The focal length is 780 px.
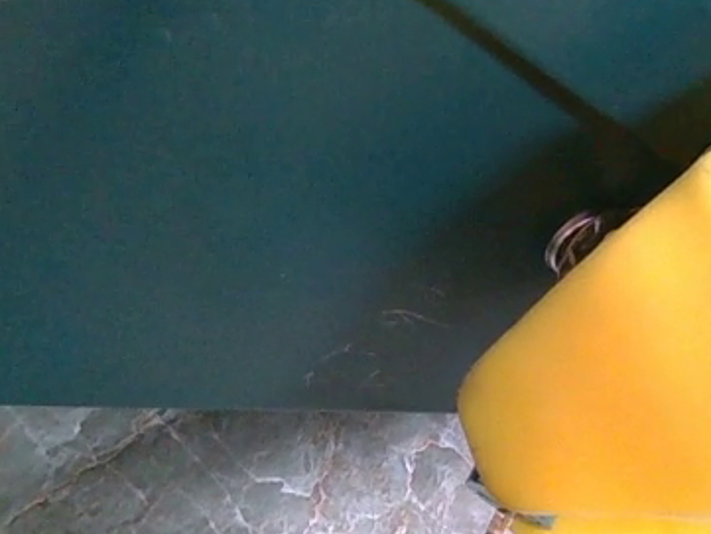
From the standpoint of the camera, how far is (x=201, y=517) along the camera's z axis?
0.12 m

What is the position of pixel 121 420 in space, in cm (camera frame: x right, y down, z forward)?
(-3.6, 2.4, 12.3)

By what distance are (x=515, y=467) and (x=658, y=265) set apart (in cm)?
2.6

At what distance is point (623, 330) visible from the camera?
7.1cm

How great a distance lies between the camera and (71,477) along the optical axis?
0.11 m

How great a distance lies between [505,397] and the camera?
8.0cm

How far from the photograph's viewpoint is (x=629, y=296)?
71 millimetres

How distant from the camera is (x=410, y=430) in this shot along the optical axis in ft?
0.56

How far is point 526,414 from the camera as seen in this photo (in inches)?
3.05

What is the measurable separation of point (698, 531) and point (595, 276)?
3.5cm

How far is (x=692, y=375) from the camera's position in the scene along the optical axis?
66mm

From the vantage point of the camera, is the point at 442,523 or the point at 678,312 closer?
the point at 678,312

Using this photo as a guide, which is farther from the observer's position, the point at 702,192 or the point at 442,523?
the point at 442,523

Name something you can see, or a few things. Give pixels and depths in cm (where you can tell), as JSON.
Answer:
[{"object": "tin", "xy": [119, 121]}, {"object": "table", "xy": [77, 495], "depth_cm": 11.2}]

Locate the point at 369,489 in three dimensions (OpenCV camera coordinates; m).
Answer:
(0.003, 0.044, 0.152)

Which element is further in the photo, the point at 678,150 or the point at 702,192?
the point at 678,150

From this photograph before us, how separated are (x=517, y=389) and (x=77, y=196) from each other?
45 mm

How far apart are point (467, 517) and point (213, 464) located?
0.07 meters
